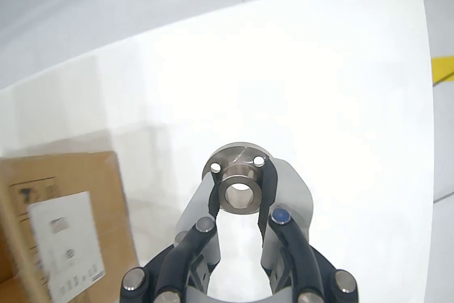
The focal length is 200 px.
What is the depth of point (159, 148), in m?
0.305
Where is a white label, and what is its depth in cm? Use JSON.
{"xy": [62, 222], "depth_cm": 22.7}
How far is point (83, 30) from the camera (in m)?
0.933
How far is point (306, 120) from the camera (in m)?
0.259
